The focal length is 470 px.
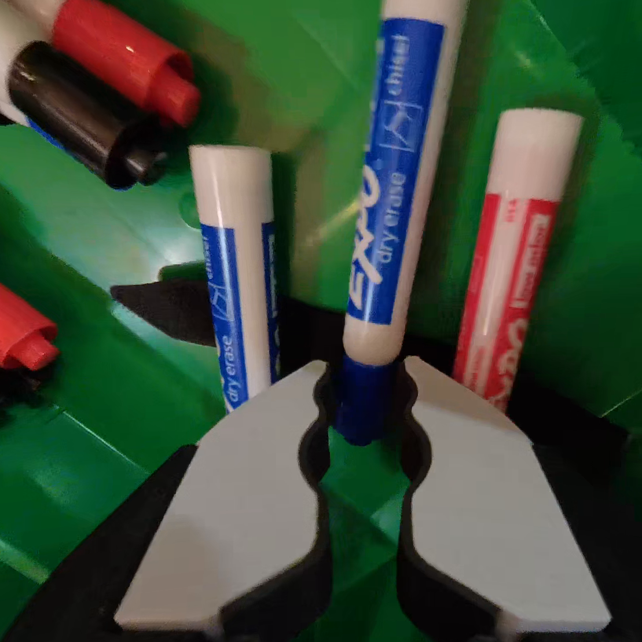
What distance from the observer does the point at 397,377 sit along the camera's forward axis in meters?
0.134

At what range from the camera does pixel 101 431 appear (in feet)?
0.575

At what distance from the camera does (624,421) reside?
0.421ft

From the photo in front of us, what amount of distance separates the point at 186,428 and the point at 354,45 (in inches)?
4.96

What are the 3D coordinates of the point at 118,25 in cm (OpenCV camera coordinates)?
(-4.1, -6.0, 11.8)

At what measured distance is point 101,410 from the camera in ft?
0.565

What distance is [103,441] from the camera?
0.175 meters

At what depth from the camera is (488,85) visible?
0.122 m

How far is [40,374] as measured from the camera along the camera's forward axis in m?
0.161

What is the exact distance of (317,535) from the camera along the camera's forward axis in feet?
0.232

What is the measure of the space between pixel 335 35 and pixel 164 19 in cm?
4.2

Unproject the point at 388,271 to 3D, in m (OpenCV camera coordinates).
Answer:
(0.017, -0.010, 0.115)

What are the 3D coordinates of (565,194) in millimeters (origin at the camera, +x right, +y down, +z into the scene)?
(65, -32, 124)

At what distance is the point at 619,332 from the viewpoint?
5.09 inches
